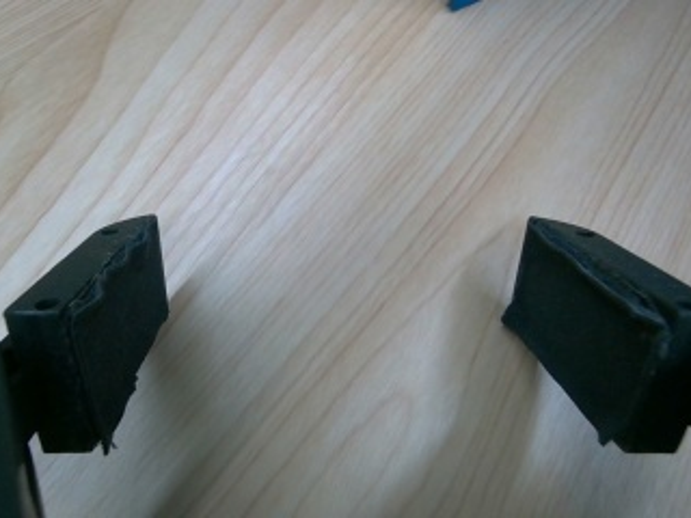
The depth of the point at (240, 121) is 12.3cm.
The point at (428, 244) is at a depth of 11.3cm.
In camera coordinates, the point at (676, 290) has a depth of 6.7cm.
The 3D distance between the point at (307, 355) and the point at (428, 244) comes to 3.9cm.
